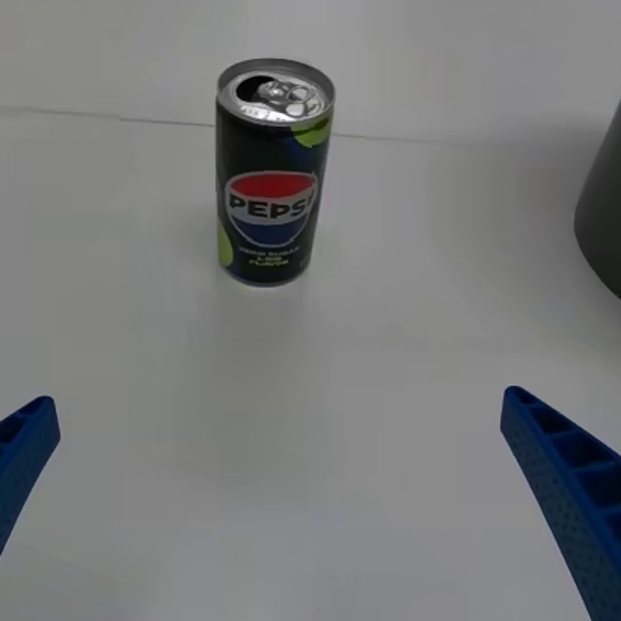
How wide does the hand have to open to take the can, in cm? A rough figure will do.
5 centimetres.

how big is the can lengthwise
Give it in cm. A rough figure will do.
11 centimetres.

